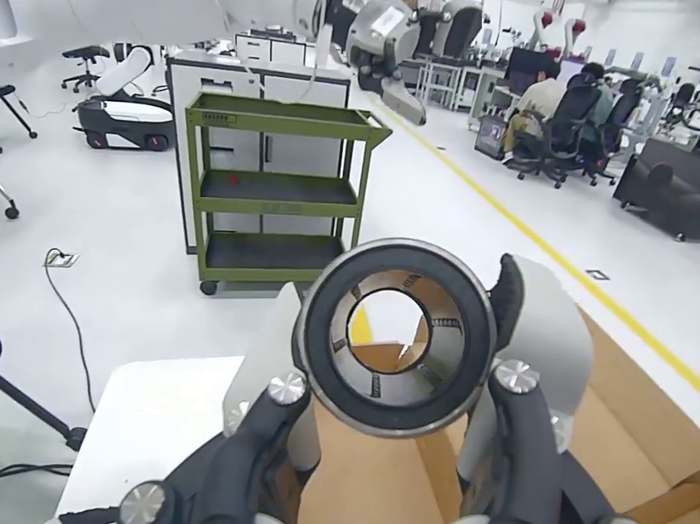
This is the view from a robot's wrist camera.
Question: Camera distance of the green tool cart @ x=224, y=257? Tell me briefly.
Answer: Looks like 162.9 cm.

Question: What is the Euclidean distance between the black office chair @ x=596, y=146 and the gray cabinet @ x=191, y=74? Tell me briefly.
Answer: Close to 320.1 cm.

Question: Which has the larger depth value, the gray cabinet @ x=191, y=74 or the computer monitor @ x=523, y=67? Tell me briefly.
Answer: Looks like the computer monitor.

